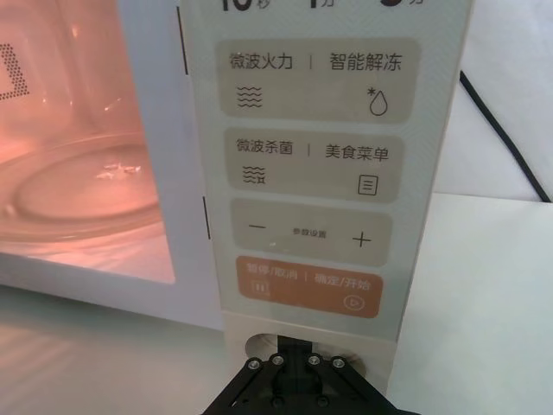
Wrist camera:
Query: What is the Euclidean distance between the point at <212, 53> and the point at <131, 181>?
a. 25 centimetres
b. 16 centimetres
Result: a.
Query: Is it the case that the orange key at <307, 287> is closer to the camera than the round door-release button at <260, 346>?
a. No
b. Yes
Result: b.
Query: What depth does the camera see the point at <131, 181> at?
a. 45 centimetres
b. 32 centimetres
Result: b.
